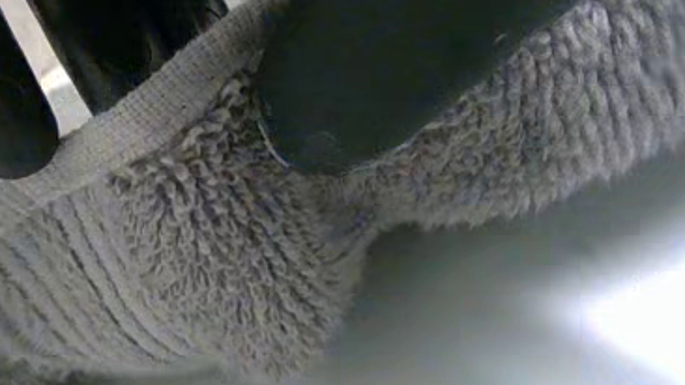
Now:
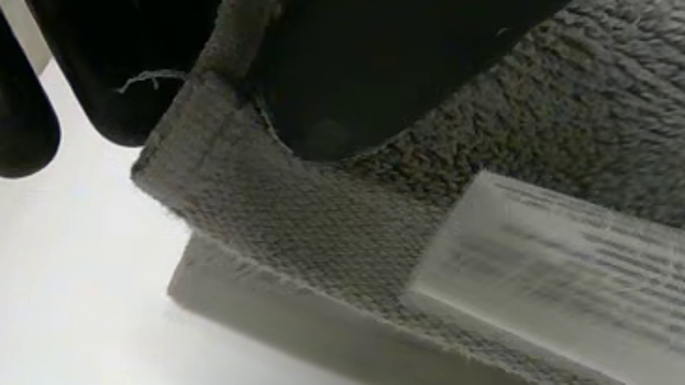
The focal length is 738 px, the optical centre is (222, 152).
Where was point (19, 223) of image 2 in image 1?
out of view
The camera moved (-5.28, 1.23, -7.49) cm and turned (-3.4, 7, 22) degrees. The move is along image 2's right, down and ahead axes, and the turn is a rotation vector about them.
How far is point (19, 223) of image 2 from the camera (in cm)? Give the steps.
In image 1: out of view, so can't triangulate
Estimated depth ~ 49.4 cm
